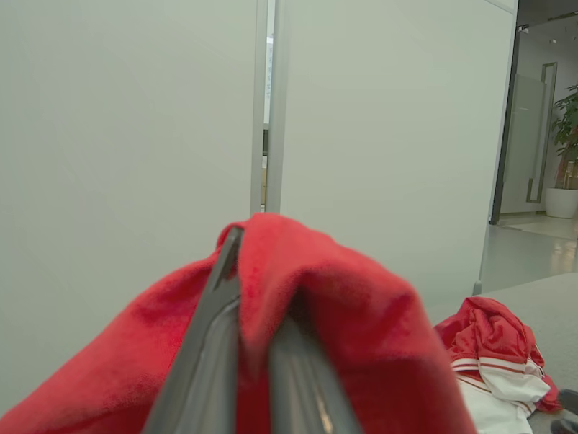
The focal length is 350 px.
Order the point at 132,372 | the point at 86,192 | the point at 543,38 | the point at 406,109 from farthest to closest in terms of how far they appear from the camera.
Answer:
the point at 543,38 → the point at 406,109 → the point at 86,192 → the point at 132,372

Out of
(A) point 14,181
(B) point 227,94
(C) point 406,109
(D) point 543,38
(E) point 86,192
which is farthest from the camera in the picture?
(D) point 543,38

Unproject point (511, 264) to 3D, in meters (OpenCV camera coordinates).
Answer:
(1.764, 0.380, 3.007)

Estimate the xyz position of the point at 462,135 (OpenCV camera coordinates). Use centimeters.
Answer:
(58.5, -27.6, 126.7)

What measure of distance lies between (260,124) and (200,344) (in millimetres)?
801

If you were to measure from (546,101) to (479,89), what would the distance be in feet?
14.496

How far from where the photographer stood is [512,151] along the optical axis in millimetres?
4568

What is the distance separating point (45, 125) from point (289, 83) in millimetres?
535

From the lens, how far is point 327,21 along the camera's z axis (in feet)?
2.896

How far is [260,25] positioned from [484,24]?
0.867m

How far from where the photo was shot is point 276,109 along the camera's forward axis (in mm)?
843

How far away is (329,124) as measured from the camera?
937 millimetres

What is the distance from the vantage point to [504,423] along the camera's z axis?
456 mm

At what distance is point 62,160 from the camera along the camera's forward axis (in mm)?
599

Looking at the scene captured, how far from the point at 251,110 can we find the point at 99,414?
795 mm

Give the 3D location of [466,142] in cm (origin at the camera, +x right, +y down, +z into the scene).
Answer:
(60.4, -25.7, 128.4)

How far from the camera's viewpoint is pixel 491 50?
1280 millimetres

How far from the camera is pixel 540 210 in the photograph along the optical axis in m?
5.068

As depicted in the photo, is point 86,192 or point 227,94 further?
point 227,94

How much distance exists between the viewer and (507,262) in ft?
10.116

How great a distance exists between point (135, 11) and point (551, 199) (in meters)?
5.525

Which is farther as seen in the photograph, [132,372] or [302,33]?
[302,33]

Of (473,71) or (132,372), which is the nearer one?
(132,372)
